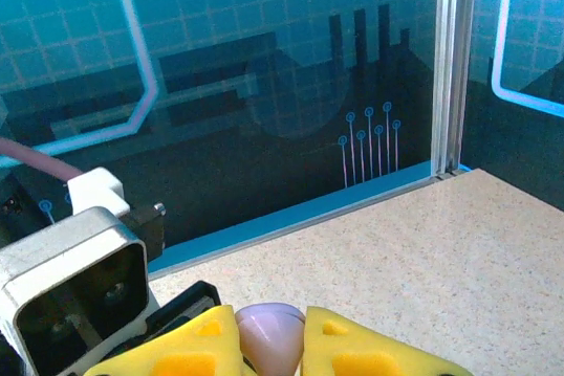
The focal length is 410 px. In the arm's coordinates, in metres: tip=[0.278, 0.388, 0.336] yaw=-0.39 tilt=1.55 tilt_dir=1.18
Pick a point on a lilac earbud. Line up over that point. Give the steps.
Lilac earbud: at (269, 348)
Going straight down, the gripper lands at: (272, 331)
Gap right in the image: about 0.000 m
Gap up in the image: about -0.011 m
Image right, in the arm's axes = (cos(yaw), sin(yaw)) = (cos(-0.39), sin(-0.39)) = (0.925, -0.380)
Image up, in the arm's axes = (-sin(yaw), cos(yaw)) = (0.380, 0.925)
Move = gap right * image right + gap up * image up = 0.000 * (0.925, -0.380) + (-0.011) * (0.380, 0.925) = (-0.004, -0.010) m
Goal = tip + move = (0.278, 0.388) + (-0.004, -0.010) = (0.274, 0.378) m
Distance to move = sqrt((-0.004)^2 + (-0.010)^2) = 0.011 m
Lined up already (within 0.02 m)? 0.011 < 0.02, so yes
